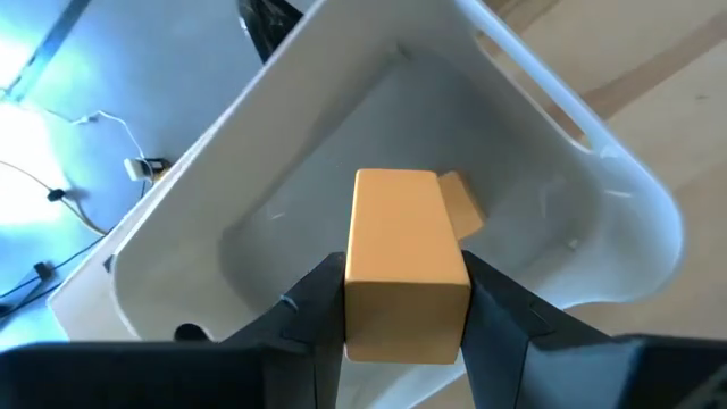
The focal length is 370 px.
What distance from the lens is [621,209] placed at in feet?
0.451

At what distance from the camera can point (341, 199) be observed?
216mm

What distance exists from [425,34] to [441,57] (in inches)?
0.69

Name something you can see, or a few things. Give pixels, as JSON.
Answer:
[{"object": "white plastic bin", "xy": [591, 170]}]

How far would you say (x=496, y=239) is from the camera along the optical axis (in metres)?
0.191

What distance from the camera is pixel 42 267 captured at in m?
1.699

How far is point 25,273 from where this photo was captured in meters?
1.760

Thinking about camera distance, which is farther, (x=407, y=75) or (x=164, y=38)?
(x=164, y=38)

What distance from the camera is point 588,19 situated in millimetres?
168

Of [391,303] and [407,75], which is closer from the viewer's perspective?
[391,303]

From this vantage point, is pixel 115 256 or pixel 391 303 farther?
pixel 115 256

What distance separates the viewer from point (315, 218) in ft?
0.728

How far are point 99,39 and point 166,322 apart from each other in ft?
5.623

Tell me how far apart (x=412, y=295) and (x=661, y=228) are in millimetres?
79

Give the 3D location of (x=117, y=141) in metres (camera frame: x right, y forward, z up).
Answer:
(-0.988, 1.449, 0.265)

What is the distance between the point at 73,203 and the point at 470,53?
194.0cm

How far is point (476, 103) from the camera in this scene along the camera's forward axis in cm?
18.6

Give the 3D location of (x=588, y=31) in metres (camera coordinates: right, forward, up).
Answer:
(0.103, 0.169, 0.082)
